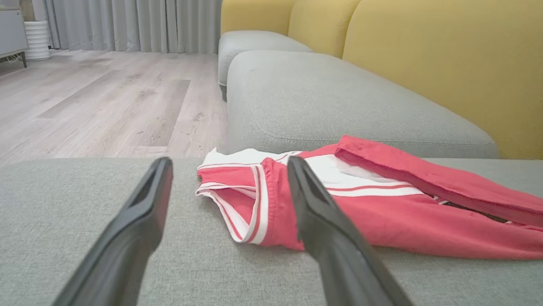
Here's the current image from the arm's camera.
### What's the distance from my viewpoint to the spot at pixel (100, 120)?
1.368 metres

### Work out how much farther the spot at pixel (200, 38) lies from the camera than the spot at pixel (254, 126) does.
2.634 metres

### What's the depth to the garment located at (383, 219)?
0.253 metres

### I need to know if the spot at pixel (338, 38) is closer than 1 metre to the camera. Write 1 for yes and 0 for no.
0

